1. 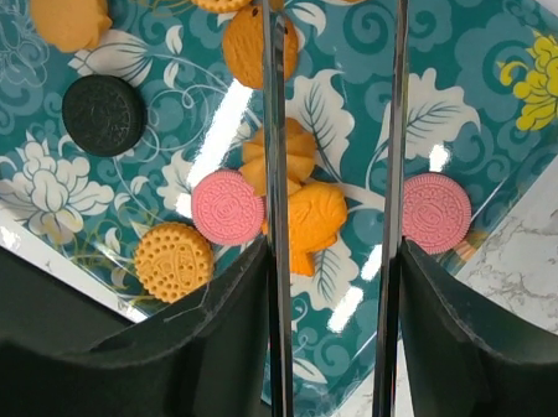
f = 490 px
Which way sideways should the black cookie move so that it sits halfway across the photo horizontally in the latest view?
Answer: Right.
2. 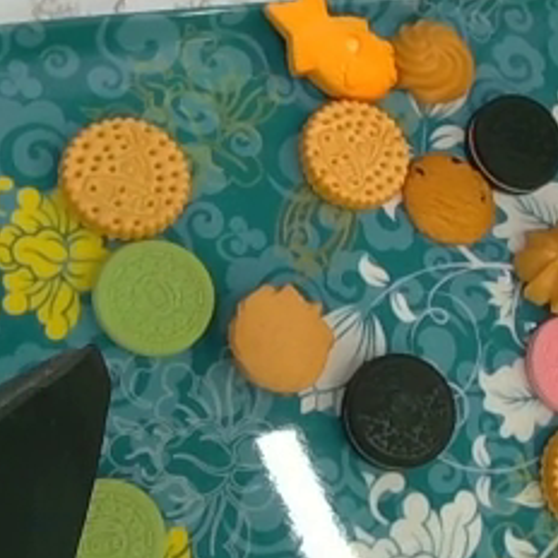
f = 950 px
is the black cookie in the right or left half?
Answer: Right.
